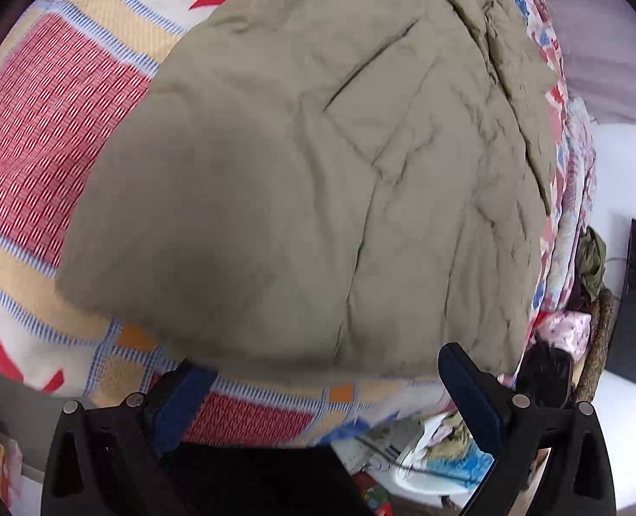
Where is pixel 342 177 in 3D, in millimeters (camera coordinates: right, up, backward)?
(13, 42, -134)

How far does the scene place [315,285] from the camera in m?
0.135

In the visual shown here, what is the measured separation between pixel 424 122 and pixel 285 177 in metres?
0.098

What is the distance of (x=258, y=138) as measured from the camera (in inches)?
4.55

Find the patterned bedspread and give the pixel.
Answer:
(45, 115)

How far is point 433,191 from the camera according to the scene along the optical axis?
0.535 ft

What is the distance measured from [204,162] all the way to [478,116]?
0.232 m

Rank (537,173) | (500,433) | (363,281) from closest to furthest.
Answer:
(500,433) → (363,281) → (537,173)

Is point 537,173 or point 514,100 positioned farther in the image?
point 537,173

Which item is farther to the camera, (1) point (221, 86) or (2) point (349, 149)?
(2) point (349, 149)

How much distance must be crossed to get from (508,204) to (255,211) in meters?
0.283

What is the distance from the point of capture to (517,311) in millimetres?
330

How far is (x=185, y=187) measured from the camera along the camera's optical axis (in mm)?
100

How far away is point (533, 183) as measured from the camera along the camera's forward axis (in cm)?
32.0

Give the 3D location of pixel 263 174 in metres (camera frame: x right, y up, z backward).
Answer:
(-0.025, 0.039, -0.118)

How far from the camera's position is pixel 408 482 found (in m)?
0.796

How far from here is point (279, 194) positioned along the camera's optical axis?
12.3 centimetres

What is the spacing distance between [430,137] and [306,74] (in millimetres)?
88

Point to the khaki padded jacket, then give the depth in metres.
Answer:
(308, 180), 0.128 metres
